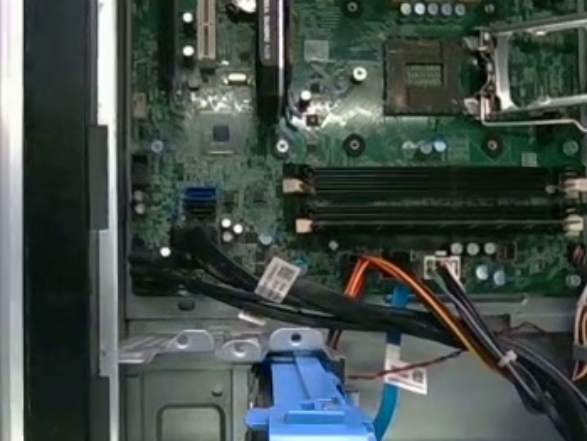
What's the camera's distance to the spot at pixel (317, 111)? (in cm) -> roughly 36.8 cm
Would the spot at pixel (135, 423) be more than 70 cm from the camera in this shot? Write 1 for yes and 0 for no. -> 0
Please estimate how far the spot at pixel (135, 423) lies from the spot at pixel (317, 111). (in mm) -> roughly 197 mm
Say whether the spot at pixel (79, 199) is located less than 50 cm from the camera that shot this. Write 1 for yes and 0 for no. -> 1
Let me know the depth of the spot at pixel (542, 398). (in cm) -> roughly 29.8 cm
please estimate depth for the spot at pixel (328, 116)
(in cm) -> roughly 36.9 cm
